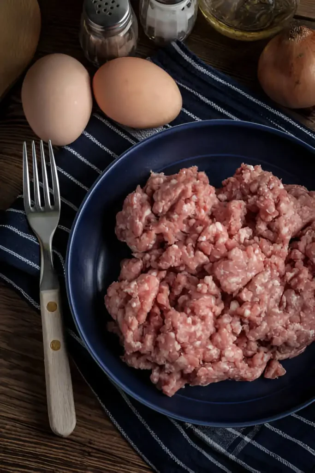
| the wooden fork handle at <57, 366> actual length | 9.2 centimeters |
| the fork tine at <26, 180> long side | 4.7 centimeters |
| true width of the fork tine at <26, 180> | 0.4 centimeters |
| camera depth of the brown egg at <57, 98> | 47.4 centimeters |
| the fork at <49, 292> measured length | 18.6 centimeters |
